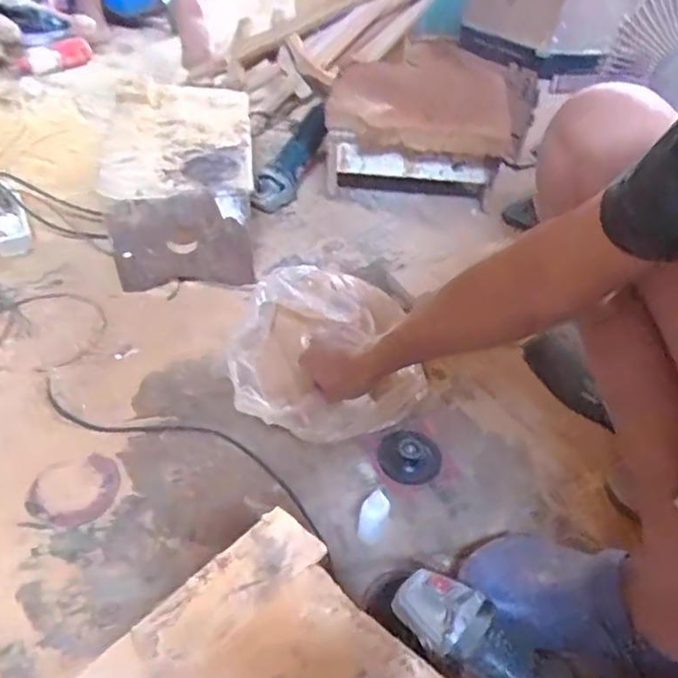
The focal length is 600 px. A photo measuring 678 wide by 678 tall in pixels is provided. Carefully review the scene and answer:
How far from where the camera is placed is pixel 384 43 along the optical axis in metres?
1.397

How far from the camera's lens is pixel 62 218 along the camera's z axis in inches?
44.30

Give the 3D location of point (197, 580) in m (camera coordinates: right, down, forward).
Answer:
(-0.116, 0.197, 0.489)

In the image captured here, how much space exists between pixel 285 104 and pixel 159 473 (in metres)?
1.080

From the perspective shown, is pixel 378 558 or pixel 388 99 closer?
pixel 378 558

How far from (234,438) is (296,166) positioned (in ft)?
2.149

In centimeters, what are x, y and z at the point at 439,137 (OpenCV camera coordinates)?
(19.4, -38.8, 117.1)

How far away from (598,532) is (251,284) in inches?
25.46

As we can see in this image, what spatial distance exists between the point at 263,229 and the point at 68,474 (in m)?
0.578

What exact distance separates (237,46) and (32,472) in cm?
123.4

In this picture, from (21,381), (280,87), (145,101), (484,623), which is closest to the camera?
(484,623)

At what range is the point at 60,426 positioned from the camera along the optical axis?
81.2 centimetres

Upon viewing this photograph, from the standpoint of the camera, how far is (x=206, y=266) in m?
1.012

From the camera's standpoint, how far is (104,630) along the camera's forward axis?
62.1 centimetres

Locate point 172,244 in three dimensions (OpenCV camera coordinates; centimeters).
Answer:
(-26.8, -15.2, 97.7)

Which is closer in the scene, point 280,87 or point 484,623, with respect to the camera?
point 484,623

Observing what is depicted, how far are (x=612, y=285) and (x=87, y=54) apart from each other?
177.2 centimetres

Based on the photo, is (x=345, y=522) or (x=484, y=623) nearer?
(x=484, y=623)

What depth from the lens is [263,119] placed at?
144.3cm

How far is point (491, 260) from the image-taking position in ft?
1.647

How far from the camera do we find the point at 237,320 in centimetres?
94.4

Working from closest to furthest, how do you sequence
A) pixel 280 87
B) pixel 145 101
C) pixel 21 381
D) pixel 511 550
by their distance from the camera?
pixel 511 550 → pixel 21 381 → pixel 145 101 → pixel 280 87

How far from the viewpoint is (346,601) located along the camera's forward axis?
1.640 feet
